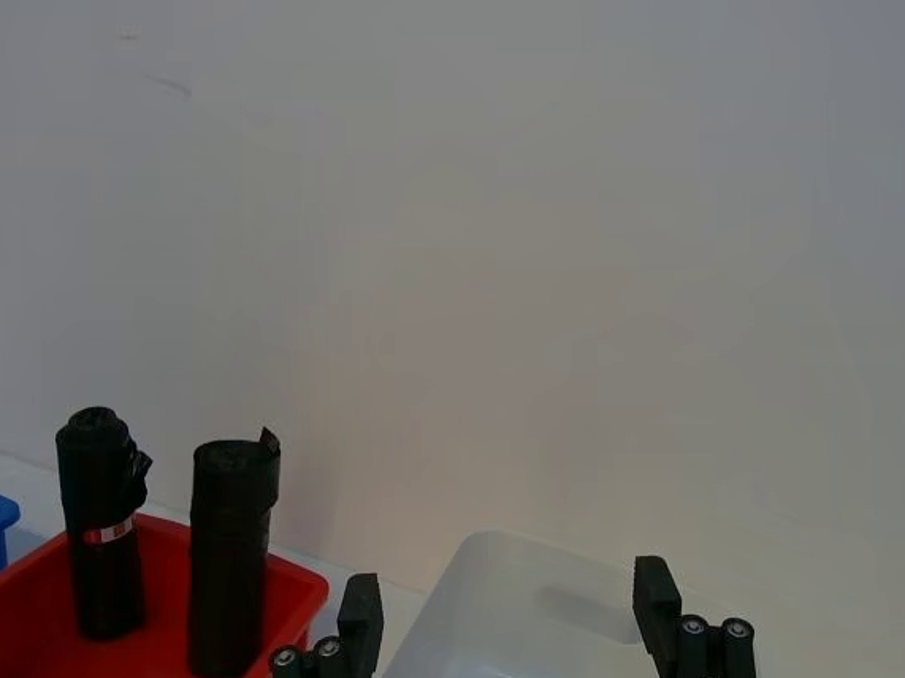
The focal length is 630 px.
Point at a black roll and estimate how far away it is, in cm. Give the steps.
Position in the image: (236, 474)
Edges: (191, 550), (266, 555)
Size in the image = √((266 − 191)² + (555 − 550)²) = 75 px
Real size ≈ 4.3 cm
Distance = focal length × real size ÷ size in the image = 630 × 4.3 ÷ 75 = 36.1 cm
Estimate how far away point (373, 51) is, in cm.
38.3
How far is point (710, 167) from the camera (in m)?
0.361
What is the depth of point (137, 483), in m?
0.379
